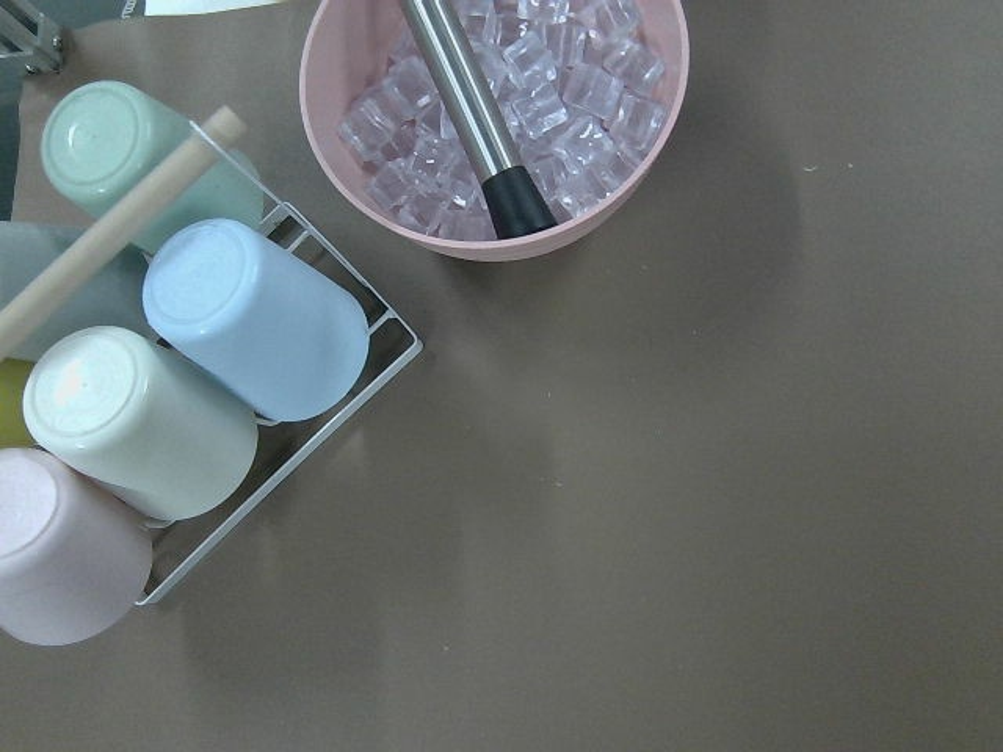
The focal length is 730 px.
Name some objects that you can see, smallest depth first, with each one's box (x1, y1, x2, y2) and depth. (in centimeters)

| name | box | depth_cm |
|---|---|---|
| wooden stick | [0, 107, 246, 362] | 30.8 |
| pale pink cup | [0, 448, 152, 645] | 31.1 |
| light green cup | [0, 359, 34, 448] | 31.9 |
| light green cup | [41, 80, 263, 254] | 32.4 |
| blue plastic cup | [143, 219, 368, 421] | 32.4 |
| metal muddler | [401, 0, 556, 238] | 36.5 |
| clear ice cube | [608, 91, 668, 157] | 40.5 |
| clear ice cube | [603, 39, 666, 96] | 40.8 |
| pink bowl | [299, 0, 690, 262] | 41.1 |
| clear ice cube | [563, 64, 624, 119] | 41.7 |
| clear ice cube | [511, 83, 569, 139] | 42.2 |
| clear ice cube | [396, 193, 448, 235] | 42.3 |
| clear ice cube | [544, 22, 588, 67] | 42.3 |
| clear ice cube | [367, 158, 415, 210] | 42.4 |
| clear ice cube | [503, 31, 558, 91] | 42.5 |
| clear ice cube | [382, 55, 437, 118] | 42.6 |
| white wire rack | [136, 122, 423, 606] | 44.1 |

